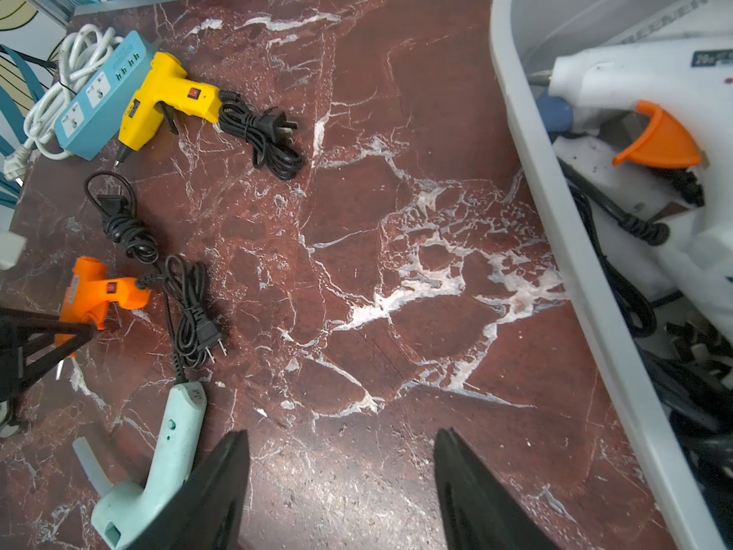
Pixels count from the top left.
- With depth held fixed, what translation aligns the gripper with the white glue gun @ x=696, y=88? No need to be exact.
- right by 162 mm, then up by 94 mm
